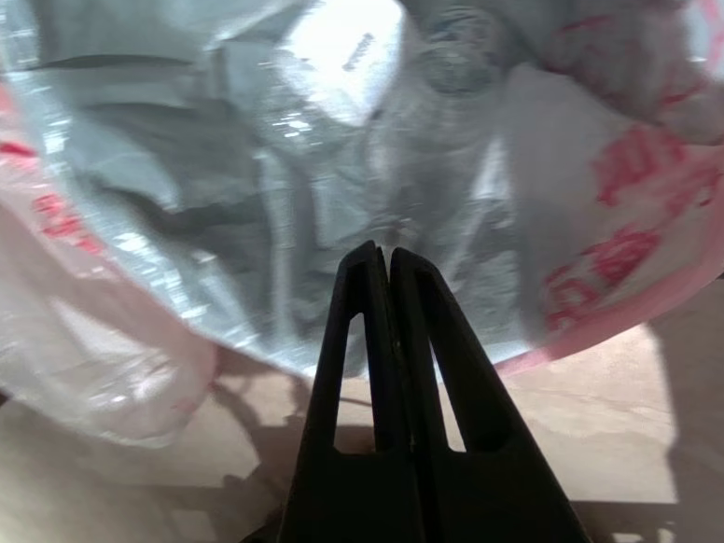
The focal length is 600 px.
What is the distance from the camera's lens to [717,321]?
0.503m

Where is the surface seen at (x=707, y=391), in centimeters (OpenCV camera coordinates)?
(30.5, 10.6, 53.7)

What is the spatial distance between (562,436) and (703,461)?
0.128 m

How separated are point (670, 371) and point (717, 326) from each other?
0.193 ft

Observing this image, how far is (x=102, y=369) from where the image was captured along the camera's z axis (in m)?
0.510

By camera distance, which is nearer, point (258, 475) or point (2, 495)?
point (258, 475)

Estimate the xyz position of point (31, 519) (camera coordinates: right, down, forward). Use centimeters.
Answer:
(-55.7, 41.6, 97.4)

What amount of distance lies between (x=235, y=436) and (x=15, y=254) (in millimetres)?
331

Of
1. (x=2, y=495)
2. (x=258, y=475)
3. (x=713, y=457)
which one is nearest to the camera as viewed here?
(x=713, y=457)

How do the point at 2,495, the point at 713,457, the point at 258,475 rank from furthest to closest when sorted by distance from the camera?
the point at 2,495 → the point at 258,475 → the point at 713,457

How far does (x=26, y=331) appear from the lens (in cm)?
54.4

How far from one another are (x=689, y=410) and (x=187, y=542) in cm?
70.1

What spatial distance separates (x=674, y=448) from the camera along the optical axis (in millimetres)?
576

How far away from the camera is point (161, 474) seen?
0.809 m

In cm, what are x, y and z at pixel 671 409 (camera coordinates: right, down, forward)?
(28.3, 12.7, 55.7)

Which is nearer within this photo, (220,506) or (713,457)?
(713,457)

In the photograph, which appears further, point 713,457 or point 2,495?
point 2,495

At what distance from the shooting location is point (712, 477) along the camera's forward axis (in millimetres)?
579

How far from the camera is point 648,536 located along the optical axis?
636 millimetres

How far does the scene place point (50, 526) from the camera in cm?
96.8

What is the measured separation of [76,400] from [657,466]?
1.787 feet

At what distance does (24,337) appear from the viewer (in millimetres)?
551

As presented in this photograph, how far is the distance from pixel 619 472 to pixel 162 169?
0.551 m
